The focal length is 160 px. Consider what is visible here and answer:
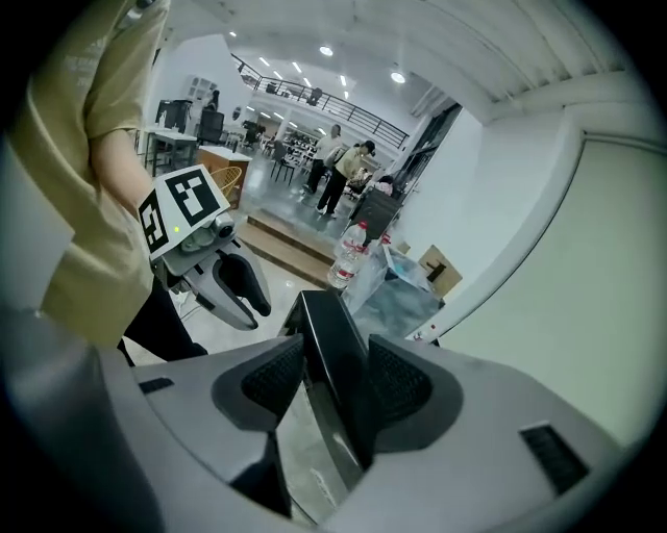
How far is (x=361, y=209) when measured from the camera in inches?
86.38

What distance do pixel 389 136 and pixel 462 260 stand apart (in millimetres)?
5815

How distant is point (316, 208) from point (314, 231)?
3.078 ft

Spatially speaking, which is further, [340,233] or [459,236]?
[340,233]

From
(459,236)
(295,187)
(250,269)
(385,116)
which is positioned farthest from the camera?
(385,116)

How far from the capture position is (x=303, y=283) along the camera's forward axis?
1.654 metres

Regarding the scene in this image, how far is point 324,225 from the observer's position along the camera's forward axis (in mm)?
2590

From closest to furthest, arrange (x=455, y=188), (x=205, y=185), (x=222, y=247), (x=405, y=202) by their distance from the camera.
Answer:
(x=205, y=185), (x=222, y=247), (x=455, y=188), (x=405, y=202)

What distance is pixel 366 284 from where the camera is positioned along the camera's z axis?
1202 mm

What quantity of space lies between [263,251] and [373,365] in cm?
177.0

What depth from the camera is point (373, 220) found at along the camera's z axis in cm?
225.0

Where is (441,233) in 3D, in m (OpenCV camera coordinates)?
(1.099, -0.272, 1.445)

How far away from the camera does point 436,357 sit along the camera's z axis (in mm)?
67

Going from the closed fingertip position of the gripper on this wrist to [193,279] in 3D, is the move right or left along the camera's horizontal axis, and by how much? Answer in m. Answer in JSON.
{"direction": "left", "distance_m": 0.144}

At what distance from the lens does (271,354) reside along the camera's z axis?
7.7 cm

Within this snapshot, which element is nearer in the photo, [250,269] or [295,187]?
[250,269]

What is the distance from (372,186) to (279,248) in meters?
1.493

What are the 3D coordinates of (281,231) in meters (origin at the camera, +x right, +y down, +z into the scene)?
(-0.672, -0.358, 1.915)

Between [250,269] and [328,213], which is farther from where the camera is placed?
[328,213]

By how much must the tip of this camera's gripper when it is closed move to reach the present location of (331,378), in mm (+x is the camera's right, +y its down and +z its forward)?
(5, 28, -14)

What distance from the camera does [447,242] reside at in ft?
4.252

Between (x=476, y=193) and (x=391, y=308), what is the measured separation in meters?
1.341

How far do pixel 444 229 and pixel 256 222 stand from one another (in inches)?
85.95

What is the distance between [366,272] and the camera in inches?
52.90

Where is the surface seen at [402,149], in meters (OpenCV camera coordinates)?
(2.421, -3.970, 4.723)

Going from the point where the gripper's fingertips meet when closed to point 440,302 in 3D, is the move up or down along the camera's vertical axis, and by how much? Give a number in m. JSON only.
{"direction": "down", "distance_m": 0.247}

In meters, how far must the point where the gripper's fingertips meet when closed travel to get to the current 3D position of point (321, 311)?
0.019
